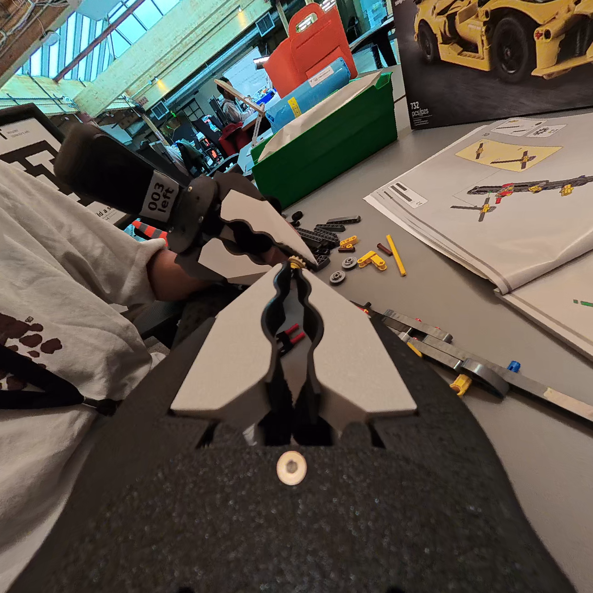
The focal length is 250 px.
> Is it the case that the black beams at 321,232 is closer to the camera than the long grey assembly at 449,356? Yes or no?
no
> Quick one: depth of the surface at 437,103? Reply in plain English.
Looks like 39.6 centimeters.
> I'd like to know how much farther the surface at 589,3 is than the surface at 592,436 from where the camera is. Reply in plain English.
I'd say 11.0 centimeters.
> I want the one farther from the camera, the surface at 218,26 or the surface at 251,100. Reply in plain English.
The surface at 218,26 is deeper.
